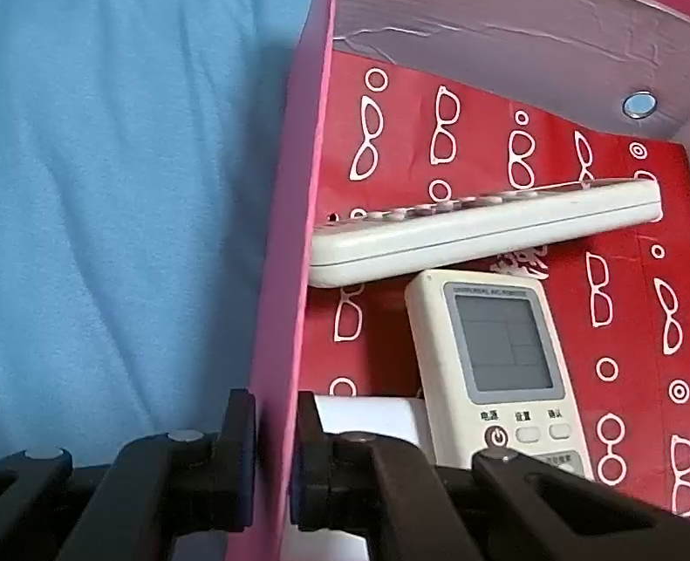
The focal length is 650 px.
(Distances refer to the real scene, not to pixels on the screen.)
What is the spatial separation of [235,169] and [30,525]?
0.645 feet

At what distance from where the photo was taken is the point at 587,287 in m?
0.247

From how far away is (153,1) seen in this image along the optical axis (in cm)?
28.1

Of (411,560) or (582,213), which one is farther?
(582,213)

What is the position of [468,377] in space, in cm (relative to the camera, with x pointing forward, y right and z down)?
(18.5, 3.6, 2.8)

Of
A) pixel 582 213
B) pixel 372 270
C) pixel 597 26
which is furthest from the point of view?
pixel 597 26

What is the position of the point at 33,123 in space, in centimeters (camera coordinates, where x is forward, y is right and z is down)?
(23.3, -12.3, -6.2)

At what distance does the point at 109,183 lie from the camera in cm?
23.3

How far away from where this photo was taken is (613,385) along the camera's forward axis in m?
0.233

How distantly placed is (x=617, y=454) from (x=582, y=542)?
17.1 cm

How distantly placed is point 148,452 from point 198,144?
181mm

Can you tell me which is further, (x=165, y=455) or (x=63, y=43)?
(x=63, y=43)

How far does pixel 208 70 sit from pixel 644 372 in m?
0.223

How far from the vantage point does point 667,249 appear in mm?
270

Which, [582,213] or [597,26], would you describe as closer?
[582,213]

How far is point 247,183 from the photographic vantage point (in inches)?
9.93

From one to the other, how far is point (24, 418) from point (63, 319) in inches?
1.44

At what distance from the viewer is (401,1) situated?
243 mm

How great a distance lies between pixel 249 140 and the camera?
261mm

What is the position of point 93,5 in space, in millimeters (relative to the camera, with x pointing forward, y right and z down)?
(270, -115, -129)

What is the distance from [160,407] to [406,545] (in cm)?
15.1

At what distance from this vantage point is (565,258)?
24.8 cm

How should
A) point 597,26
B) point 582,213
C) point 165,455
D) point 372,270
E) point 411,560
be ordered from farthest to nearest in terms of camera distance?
point 597,26, point 582,213, point 372,270, point 165,455, point 411,560
